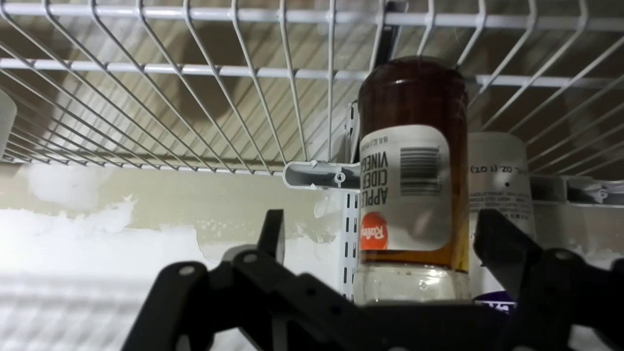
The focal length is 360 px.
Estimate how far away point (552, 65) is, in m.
0.209
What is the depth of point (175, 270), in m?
0.104
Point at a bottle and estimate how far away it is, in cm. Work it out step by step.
Pixel: (412, 267)
Edges: (360, 180), (466, 179)
Apparent span = sqrt((466 - 360)^2 + (180 - 179)^2) = 106 px
Physical span ≈ 5.4 cm
Depth = focal length * physical span / apparent span = 360 * 5.4 / 106 = 18.3 cm
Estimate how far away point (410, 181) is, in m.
0.179
